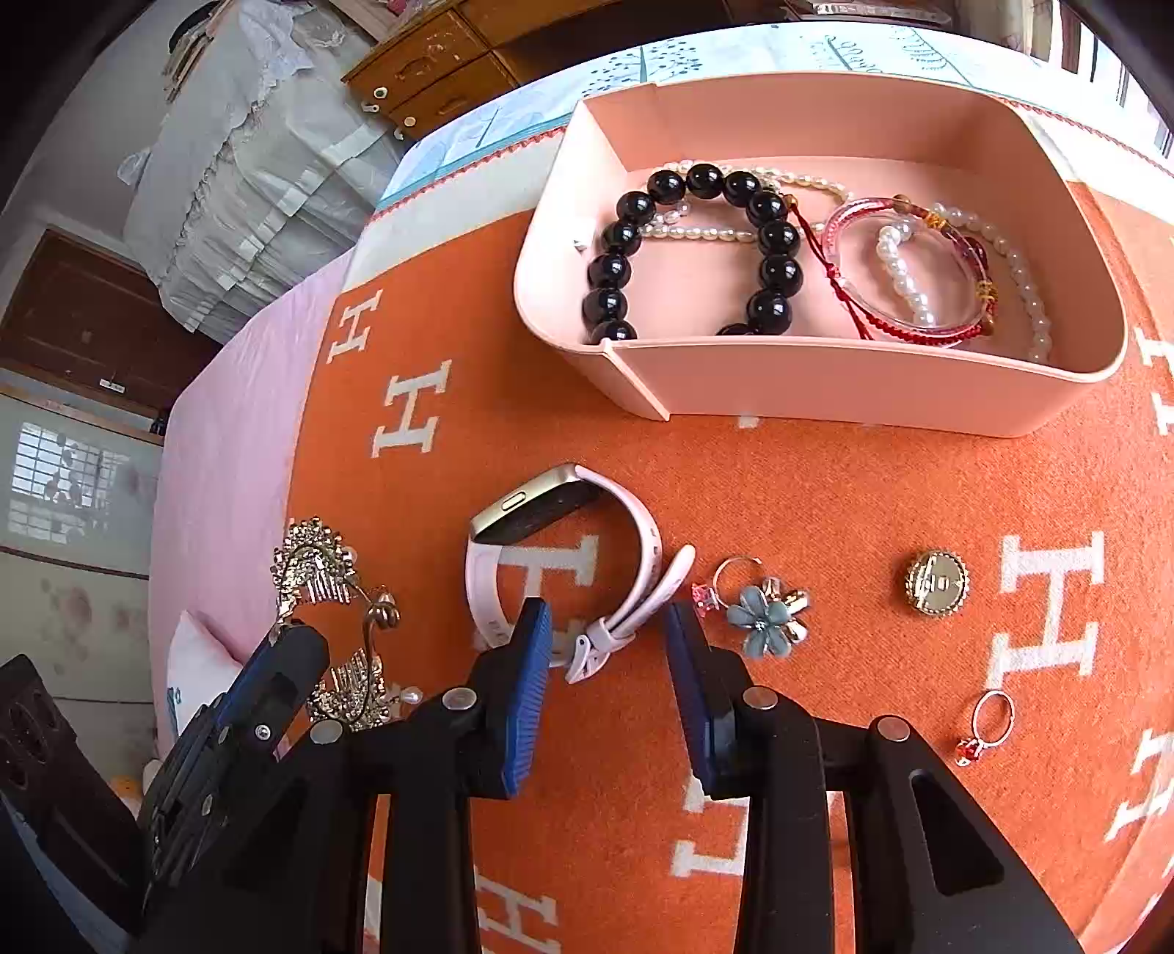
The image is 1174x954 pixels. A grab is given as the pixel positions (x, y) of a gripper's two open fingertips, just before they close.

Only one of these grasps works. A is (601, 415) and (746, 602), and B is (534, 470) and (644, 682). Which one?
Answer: B

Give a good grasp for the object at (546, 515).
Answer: [[515, 481], [638, 690]]

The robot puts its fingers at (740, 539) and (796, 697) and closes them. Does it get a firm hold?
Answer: Yes

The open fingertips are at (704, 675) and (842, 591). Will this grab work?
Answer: Yes

